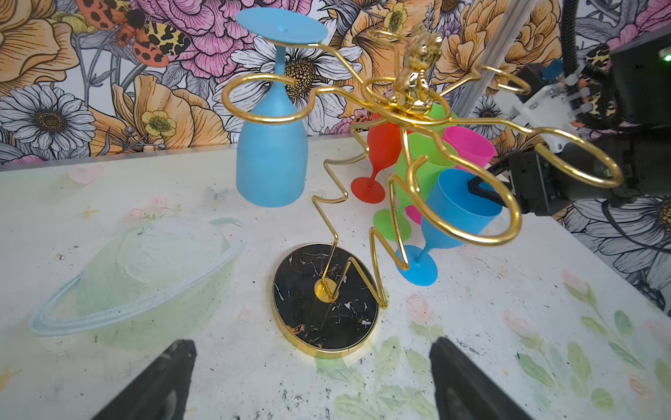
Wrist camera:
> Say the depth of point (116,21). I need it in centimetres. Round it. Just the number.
39
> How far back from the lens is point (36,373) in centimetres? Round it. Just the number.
27
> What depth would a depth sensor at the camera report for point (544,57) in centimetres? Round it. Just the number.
70
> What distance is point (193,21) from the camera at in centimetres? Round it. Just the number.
44
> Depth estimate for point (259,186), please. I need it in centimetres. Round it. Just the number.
29
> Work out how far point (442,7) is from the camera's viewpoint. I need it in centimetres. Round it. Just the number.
63
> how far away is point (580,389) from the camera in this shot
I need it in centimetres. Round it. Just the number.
42
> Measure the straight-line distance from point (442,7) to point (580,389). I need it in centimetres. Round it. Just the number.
70
